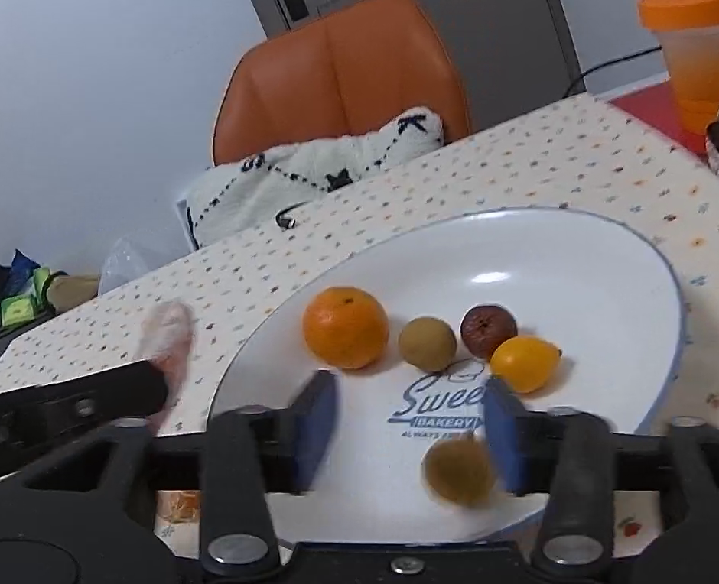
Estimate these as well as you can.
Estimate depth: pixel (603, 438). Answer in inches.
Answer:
about 3.3 inches
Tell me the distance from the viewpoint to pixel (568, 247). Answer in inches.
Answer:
about 10.3 inches
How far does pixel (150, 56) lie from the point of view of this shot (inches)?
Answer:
about 62.3 inches
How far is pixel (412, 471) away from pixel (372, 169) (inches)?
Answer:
about 26.6 inches
